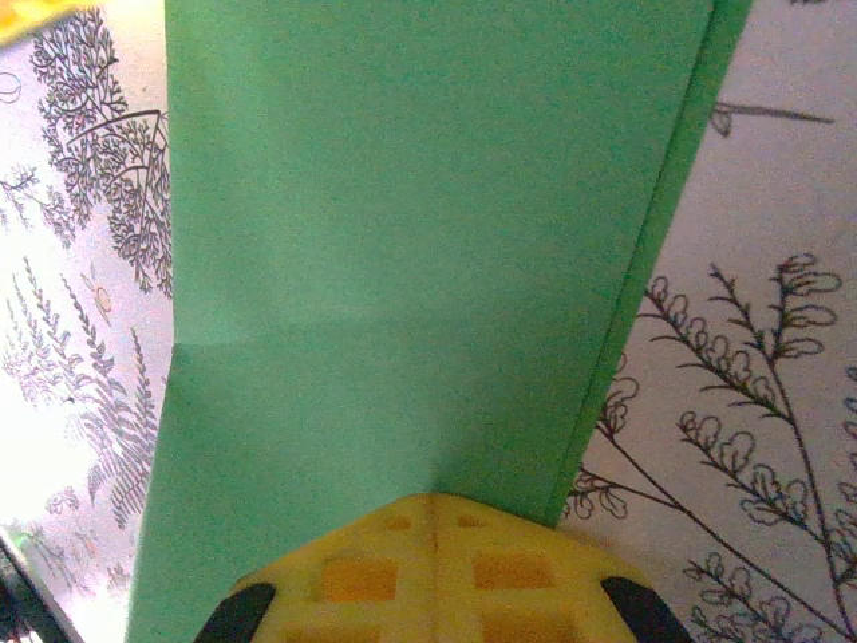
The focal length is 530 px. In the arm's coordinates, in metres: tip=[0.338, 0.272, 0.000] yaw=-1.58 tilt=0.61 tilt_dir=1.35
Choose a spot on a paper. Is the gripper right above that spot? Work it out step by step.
Paper: at (429, 201)
Going straight down, the gripper lands at: (439, 520)
Offset right in the image ≈ -0.001 m
Offset up in the image ≈ 0.056 m
Image right, in the arm's axes = (cos(yaw), sin(yaw)) = (cos(-1.58), sin(-1.58)) = (-0.009, -1.000)
Image up, in the arm's axes = (-sin(yaw), cos(yaw)) = (1.000, -0.009)
Move = offset right * image right + offset up * image up = -0.001 * (-0.009, -1.000) + 0.056 * (1.000, -0.009) = (0.056, 0.000) m
Goal = tip + move = (0.338, 0.272) + (0.056, 0.000) = (0.394, 0.272) m
Distance to move = sqrt(0.056^2 + 0.000^2) = 0.056 m
Lined up (within 0.02 m)? 0.056 >= 0.02, so no
